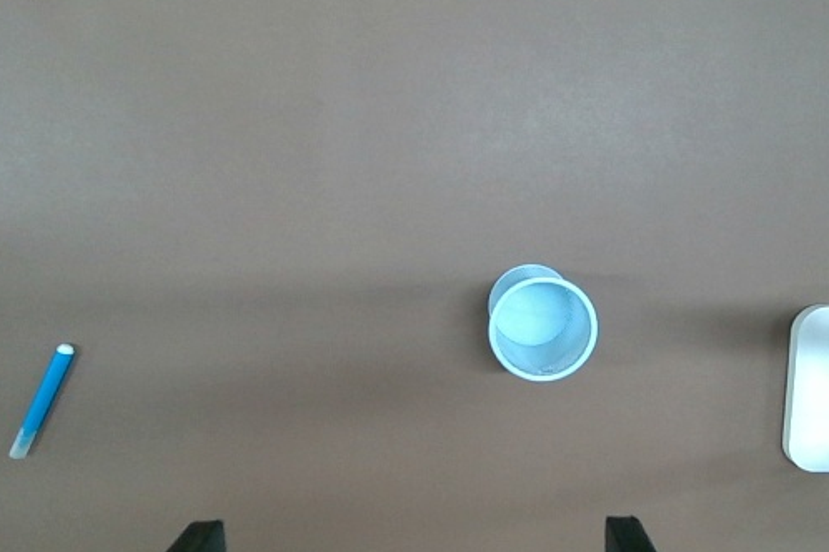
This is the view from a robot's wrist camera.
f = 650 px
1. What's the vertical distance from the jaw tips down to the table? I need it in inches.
18.4 in
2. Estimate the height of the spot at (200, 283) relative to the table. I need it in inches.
0.0 in
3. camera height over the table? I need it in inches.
24.4 in
